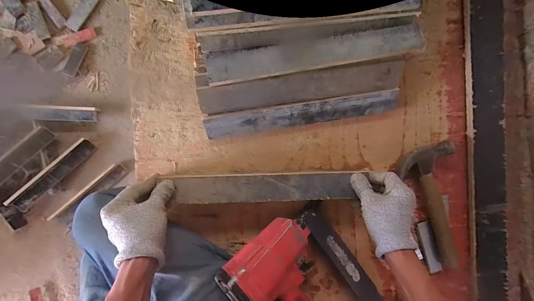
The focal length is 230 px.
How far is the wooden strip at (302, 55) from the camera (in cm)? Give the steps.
Edge pixels: (206, 72), (421, 35)
Real size across the line of sight ≈ 36.1 cm
Size in the image = √((421 − 206)² + (72 − 35)²) = 218 px
Distance from the camera = focal length × real size ÷ size in the image = 230 × 36.1 ÷ 218 = 38.1 cm
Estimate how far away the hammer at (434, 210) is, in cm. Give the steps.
Edge pixels: (439, 142), (444, 268)
Real size across the line of sight ≈ 25.1 cm
Size in the image = √((444 − 439)² + (268 − 142)²) = 126 px
Distance from the camera = focal length × real size ÷ size in the image = 230 × 25.1 ÷ 126 = 45.8 cm
